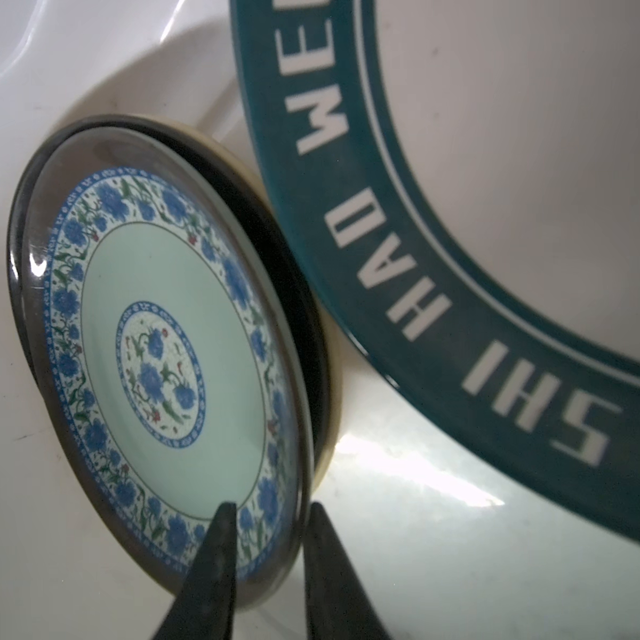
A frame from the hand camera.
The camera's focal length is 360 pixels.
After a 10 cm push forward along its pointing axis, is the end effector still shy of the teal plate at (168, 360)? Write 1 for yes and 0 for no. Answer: 0
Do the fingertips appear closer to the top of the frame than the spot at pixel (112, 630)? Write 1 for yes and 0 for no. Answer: 1
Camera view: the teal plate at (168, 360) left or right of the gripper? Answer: left
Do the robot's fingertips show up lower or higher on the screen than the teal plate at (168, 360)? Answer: lower
